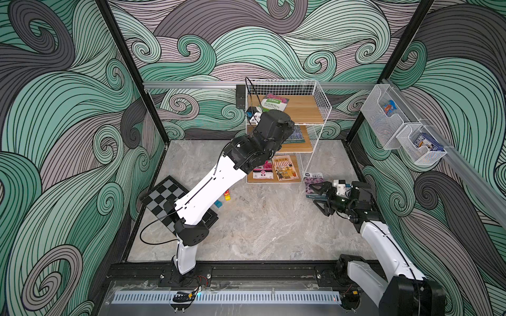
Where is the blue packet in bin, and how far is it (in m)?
(423, 139), 0.681 m
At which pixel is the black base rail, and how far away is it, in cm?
(212, 275), 75.6 cm
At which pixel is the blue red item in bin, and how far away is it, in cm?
(389, 107), 84.4 cm
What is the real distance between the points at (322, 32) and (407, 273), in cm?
88.1
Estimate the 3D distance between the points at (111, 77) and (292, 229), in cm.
101.5
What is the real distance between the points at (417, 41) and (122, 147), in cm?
131.6
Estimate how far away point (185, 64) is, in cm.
91.9
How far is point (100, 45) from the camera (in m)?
0.735
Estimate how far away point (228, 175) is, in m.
0.439
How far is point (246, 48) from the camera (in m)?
0.866
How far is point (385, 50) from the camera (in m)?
0.860
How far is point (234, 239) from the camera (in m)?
0.843
